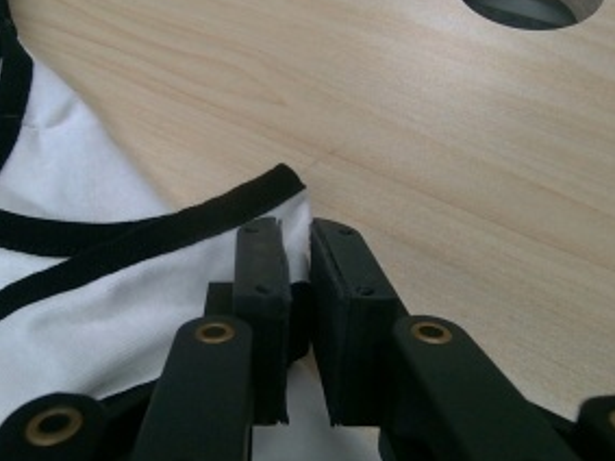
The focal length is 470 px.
How far does pixel column 118, row 259 lie from the point of view of this shot in cm? roughly 10.4 centimeters
What's the distance to pixel column 526, row 25 from the camera position in cm? roughly 18.1 centimeters
How much distance separates the camera from pixel column 596, row 349 in cm? roughly 12.0 centimeters
Which is closer to where the photo was taken from, pixel column 453, row 9 or the shoulder strap at column 114, row 242? the shoulder strap at column 114, row 242
